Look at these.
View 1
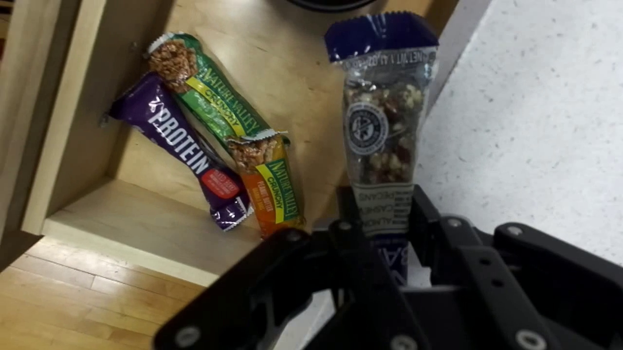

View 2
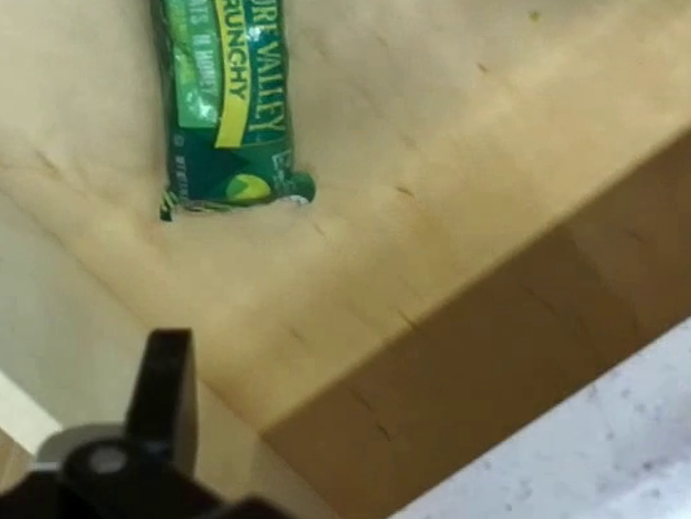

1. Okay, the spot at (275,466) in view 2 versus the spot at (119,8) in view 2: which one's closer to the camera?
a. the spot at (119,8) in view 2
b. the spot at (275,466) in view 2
a. the spot at (119,8) in view 2
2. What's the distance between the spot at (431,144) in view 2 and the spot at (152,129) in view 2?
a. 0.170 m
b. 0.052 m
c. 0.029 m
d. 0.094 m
d. 0.094 m
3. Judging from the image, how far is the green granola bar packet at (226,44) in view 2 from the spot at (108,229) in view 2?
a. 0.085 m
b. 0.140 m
a. 0.085 m
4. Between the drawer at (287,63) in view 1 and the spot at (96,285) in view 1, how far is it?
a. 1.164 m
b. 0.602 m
a. 1.164 m
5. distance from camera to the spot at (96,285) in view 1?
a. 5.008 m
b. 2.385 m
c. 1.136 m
c. 1.136 m
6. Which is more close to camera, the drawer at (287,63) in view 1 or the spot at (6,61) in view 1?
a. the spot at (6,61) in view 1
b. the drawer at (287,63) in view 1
a. the spot at (6,61) in view 1
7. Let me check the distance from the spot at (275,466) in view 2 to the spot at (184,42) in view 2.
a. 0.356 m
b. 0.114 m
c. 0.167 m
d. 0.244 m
c. 0.167 m
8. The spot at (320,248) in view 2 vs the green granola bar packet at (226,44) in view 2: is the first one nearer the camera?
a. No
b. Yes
a. No
